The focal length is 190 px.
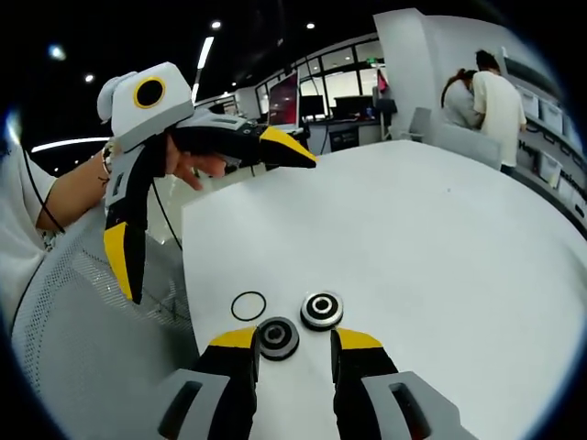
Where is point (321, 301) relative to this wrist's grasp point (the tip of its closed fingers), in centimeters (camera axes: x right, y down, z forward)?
(2.2, 0.7, 6.1)

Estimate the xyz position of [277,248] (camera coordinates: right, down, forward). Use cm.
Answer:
(-2.8, 2.4, 28.9)

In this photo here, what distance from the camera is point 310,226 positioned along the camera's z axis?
0.322m

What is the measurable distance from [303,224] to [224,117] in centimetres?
22.3

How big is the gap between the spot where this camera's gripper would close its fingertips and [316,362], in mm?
65

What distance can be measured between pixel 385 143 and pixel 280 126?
1.616 feet

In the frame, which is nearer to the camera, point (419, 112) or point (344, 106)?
point (419, 112)

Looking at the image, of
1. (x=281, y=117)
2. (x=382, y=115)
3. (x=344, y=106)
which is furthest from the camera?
(x=344, y=106)

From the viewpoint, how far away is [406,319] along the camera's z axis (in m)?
0.165

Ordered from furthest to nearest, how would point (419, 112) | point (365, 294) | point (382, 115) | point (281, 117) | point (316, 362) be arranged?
point (382, 115), point (419, 112), point (281, 117), point (365, 294), point (316, 362)

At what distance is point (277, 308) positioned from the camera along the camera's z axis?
8.12 inches

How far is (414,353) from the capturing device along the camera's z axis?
13.4 cm

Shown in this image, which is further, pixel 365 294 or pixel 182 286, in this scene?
pixel 182 286

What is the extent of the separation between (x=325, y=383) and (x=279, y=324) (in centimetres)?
7.2

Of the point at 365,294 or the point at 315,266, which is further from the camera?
the point at 315,266

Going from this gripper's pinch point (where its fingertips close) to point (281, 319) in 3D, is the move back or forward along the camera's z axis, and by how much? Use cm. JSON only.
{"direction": "forward", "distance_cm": 5.1}

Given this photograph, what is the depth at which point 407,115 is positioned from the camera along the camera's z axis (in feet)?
5.395

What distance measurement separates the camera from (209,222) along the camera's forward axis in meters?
0.392

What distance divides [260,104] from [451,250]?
576.9cm

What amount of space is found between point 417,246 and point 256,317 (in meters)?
0.239

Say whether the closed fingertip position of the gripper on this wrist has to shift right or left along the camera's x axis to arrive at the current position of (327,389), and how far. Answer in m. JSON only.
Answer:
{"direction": "right", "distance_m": 0.024}

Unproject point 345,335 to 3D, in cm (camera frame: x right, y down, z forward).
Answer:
(2.6, 5.4, 9.0)

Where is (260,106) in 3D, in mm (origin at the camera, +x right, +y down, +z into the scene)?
(-1006, -3544, 4564)

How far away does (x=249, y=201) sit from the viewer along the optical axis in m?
0.443

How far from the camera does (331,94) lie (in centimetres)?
317.2

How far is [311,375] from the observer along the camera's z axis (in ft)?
0.461

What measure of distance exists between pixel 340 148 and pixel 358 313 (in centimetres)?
215.7
